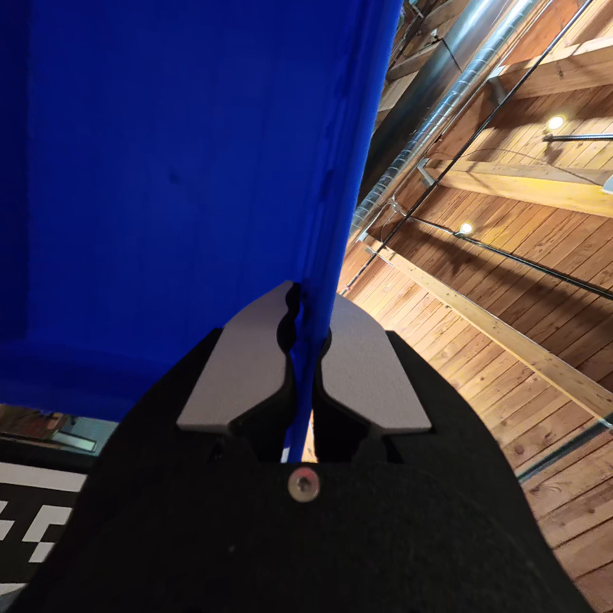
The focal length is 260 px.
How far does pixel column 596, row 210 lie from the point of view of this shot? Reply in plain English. From where the picture was taken, pixel column 596, row 210 is about 204.0 centimetres away.
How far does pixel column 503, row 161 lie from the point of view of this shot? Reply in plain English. From where the picture was taken, pixel column 503, row 161 is about 300.9 centimetres away.
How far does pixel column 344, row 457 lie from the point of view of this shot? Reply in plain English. From where the picture was taken, pixel column 344, row 457 is about 8.4 centimetres away.
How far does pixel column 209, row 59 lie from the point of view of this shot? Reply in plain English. From where the picture was taken, pixel column 209, row 59 is about 15.4 centimetres away.
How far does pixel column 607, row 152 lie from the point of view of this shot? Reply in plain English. From where the picture was taken, pixel column 607, row 152 is about 220.7 centimetres away.
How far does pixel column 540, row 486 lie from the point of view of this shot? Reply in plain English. From where the picture was taken, pixel column 540, row 486 is about 168.1 centimetres away.
